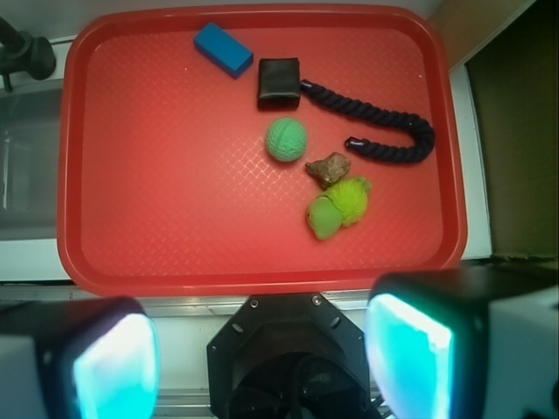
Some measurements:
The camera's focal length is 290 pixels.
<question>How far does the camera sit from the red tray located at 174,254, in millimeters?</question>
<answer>294 millimeters</answer>
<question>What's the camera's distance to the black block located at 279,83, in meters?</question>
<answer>0.303 meters</answer>
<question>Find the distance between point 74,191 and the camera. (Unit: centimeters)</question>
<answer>28.7 centimeters</answer>
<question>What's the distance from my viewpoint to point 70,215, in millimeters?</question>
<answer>281 millimeters</answer>
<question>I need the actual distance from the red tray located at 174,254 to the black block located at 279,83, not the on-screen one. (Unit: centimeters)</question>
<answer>20.9 centimeters</answer>
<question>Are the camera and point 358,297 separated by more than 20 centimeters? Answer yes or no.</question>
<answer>yes</answer>
